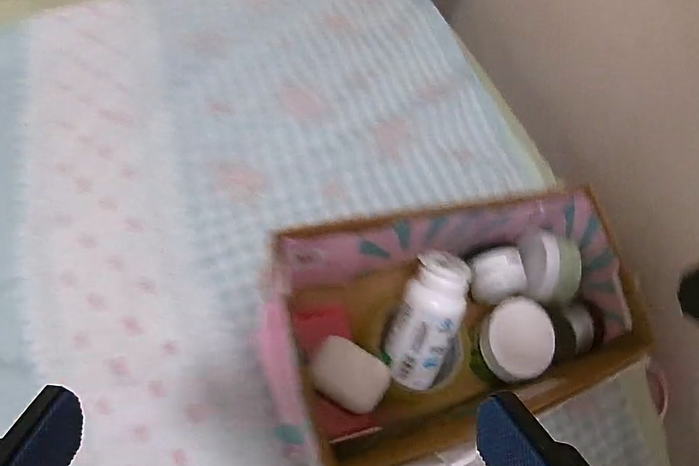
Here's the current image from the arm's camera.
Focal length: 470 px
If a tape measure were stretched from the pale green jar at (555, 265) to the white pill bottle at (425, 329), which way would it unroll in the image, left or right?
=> left
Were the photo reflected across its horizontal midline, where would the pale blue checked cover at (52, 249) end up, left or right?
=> left
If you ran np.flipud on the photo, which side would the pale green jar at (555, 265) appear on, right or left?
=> right
